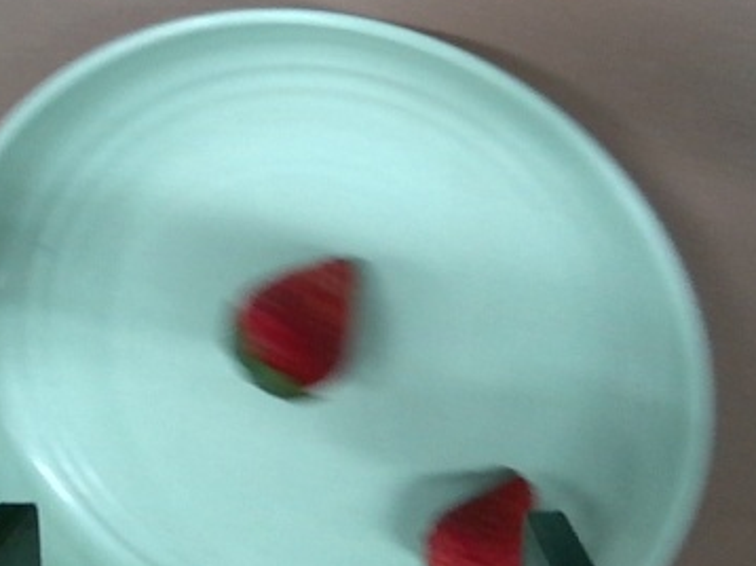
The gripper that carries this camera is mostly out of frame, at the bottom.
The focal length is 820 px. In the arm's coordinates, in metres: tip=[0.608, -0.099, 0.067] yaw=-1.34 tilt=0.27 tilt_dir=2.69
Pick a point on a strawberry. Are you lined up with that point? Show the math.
Strawberry: at (476, 539)
Going straight down, the gripper lands at: (337, 401)
Error right in the image ≈ 0.039 m
Error up in the image ≈ -0.029 m
Image right, in the arm's axes = (cos(yaw), sin(yaw)) = (cos(-1.34), sin(-1.34)) = (0.229, -0.973)
Image up, in the arm's axes = (-sin(yaw), cos(yaw)) = (0.973, 0.229)
Move = error right · image right + error up · image up = 0.039 · (0.229, -0.973) + (-0.029) · (0.973, 0.229) = (-0.019, -0.045) m
Target = tip + move = (0.608, -0.099) + (-0.019, -0.045) = (0.589, -0.144) m
Distance to move = √((-0.019)² + (-0.045)²) = 0.049 m
Lined up (within 0.02 m)? 0.049 ≥ 0.02, so no
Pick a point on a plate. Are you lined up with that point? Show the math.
Plate: at (231, 529)
Going straight down, the gripper lands at: (337, 401)
Error right in the image ≈ -0.033 m
Error up in the image ≈ -0.045 m
Image right, in the arm's axes = (cos(yaw), sin(yaw)) = (cos(-1.34), sin(-1.34)) = (0.229, -0.973)
Image up, in the arm's axes = (-sin(yaw), cos(yaw)) = (0.973, 0.229)
Move = error right · image right + error up · image up = -0.033 · (0.229, -0.973) + (-0.045) · (0.973, 0.229) = (-0.051, 0.022) m
Target = tip + move = (0.608, -0.099) + (-0.051, 0.022) = (0.557, -0.077) m
Distance to move = √((-0.051)² + 0.022²) = 0.056 m
Lined up (within 0.02 m)? 0.056 ≥ 0.02, so no
